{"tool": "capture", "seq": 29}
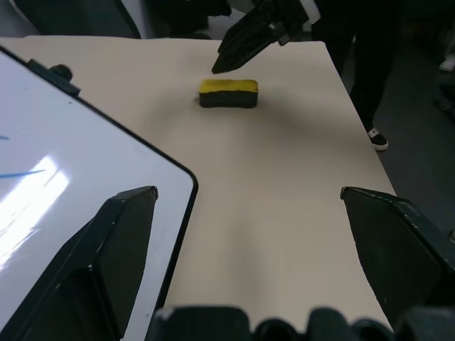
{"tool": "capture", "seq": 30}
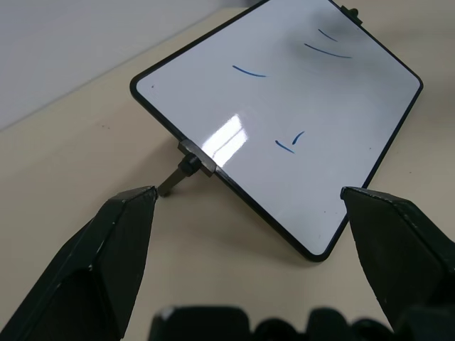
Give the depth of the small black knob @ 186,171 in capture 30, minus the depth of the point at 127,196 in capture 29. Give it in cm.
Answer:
12
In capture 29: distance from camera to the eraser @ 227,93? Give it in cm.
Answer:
32
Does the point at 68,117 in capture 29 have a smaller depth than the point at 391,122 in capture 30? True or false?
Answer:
true
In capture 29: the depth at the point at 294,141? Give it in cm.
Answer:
29
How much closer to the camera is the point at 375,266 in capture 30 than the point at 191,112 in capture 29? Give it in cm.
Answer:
24
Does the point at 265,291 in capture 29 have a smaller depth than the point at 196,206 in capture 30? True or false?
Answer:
true
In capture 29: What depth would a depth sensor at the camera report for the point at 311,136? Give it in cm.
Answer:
30
